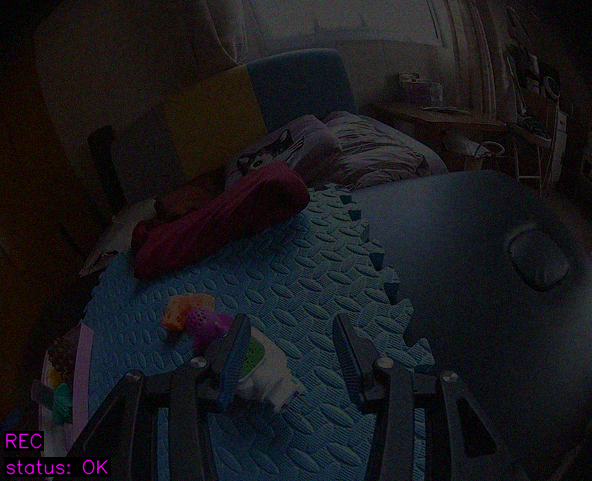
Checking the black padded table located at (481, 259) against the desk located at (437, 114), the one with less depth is the black padded table.
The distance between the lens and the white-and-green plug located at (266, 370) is 15 centimeters.
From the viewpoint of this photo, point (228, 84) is 67 centimeters away.
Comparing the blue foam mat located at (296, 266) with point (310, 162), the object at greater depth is point (310, 162).
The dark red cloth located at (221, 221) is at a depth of 31 centimeters.
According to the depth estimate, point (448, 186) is 34 centimeters from the camera.
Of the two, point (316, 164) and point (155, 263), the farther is point (316, 164).
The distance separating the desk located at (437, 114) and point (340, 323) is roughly 97 centimeters.
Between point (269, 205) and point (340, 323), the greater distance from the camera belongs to point (269, 205).
